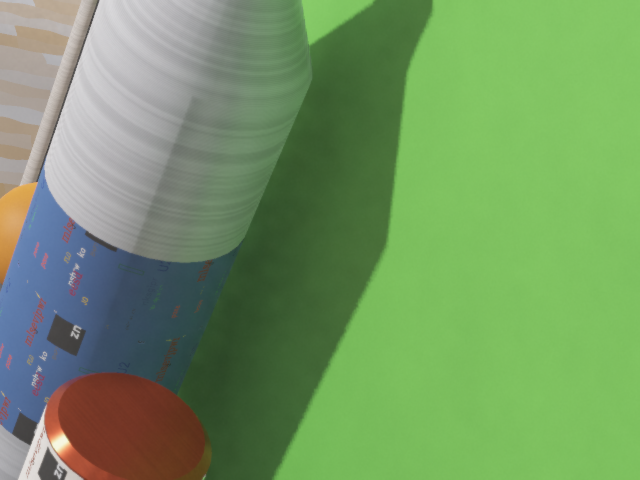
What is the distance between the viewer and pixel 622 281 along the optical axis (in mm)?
604

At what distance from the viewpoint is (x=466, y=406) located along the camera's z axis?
2.217 feet

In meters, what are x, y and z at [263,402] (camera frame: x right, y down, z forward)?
(-0.025, 0.071, 0.798)

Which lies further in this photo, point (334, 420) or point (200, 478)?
point (334, 420)

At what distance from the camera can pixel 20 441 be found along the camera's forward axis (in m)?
0.787

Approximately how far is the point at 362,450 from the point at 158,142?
0.149 metres

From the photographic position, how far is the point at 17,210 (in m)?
0.895

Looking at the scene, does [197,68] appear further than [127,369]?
No

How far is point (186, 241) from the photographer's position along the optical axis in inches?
28.47

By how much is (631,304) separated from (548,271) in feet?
0.142

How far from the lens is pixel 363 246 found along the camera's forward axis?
2.401ft

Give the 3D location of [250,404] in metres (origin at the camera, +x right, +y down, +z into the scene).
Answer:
(-0.031, 0.072, 0.807)

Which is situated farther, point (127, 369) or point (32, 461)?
point (127, 369)

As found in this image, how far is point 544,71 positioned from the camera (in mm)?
637

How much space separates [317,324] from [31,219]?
12.5cm

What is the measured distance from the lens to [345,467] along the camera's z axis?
2.441 feet

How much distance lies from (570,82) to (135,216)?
0.608 feet

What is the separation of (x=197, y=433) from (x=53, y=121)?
4.398 ft

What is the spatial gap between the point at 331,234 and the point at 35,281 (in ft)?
0.402

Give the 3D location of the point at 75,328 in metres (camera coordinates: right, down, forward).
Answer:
(-0.100, 0.036, 0.748)

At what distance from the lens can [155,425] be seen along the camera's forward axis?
0.700 meters
